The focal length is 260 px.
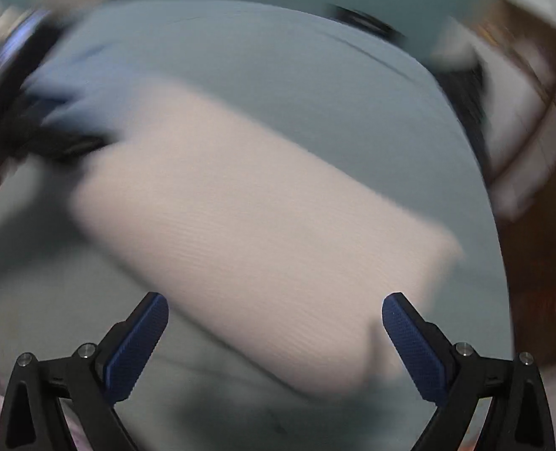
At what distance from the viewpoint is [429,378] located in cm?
6.4

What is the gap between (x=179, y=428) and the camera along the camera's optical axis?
121 millimetres

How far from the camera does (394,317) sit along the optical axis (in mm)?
105

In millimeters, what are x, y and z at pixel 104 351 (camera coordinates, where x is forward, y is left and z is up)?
(63, 57, -42)

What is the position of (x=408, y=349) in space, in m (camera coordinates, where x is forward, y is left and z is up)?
(0.085, -0.052, -0.050)

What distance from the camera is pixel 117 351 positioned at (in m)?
0.064

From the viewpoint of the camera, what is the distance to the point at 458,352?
0.064 metres

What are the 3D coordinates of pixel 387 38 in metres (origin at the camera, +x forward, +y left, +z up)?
(0.964, -0.560, 0.946)

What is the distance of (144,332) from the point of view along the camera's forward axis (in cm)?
8.6

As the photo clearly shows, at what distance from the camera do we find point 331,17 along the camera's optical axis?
38.02 inches

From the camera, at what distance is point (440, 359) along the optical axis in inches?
2.47

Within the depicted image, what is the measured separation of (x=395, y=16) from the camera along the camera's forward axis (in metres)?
0.897
